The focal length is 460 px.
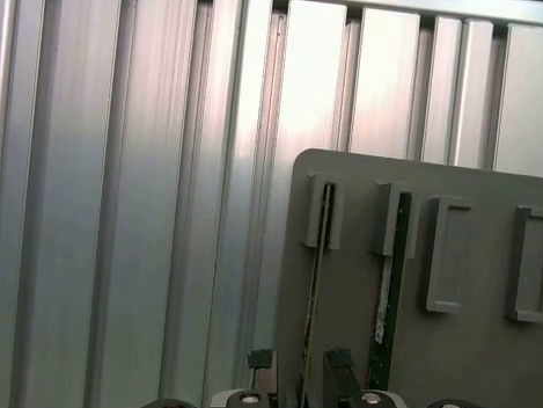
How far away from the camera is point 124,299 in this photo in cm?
23.8

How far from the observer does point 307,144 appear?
24.3cm

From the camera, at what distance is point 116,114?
245 mm

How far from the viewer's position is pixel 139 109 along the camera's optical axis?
0.243 m

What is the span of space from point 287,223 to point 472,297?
10.4cm

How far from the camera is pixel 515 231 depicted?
9.20 inches

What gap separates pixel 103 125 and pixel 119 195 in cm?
3.8

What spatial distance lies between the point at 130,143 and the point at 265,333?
123mm

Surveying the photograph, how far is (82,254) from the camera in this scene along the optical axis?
0.785 ft

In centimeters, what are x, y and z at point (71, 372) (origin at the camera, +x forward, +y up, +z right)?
(23.7, -8.9, -10.6)

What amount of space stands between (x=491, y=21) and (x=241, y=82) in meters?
0.139

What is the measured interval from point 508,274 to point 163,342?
0.184 meters

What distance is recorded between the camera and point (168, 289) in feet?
0.785

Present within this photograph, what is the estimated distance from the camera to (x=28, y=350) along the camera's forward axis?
0.778 feet

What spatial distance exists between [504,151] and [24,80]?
25.8 cm

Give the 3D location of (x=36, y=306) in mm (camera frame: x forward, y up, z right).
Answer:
(238, -54, -124)

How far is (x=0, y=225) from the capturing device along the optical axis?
0.786ft

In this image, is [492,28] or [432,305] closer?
[432,305]

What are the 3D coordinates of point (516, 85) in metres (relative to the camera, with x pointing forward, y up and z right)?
(0.246, 0.064, 0.133)
